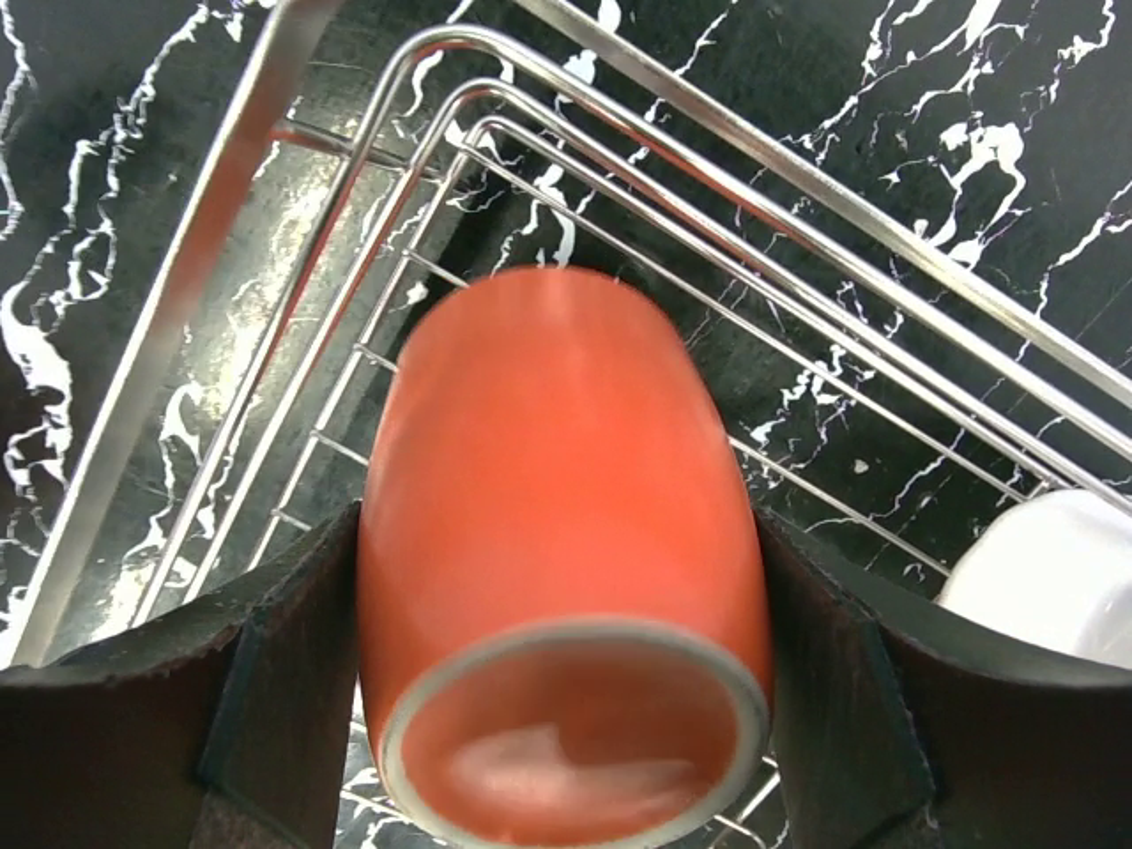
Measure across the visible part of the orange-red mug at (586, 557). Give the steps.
Physical span ≈ 6.6 cm
Edges: (359, 557), (761, 557)
Span in the image = 761 - 359 = 402 px
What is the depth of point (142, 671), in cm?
6.6
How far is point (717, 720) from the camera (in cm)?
10.0
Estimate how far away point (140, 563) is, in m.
0.24
